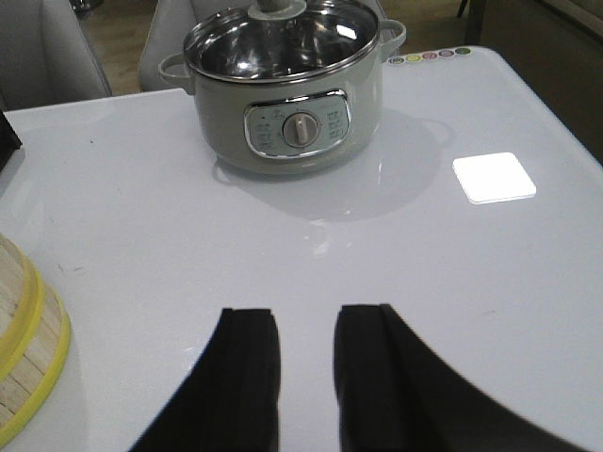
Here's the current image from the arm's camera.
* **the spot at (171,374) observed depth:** 408 mm
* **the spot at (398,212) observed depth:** 524 mm
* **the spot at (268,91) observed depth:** 489 mm
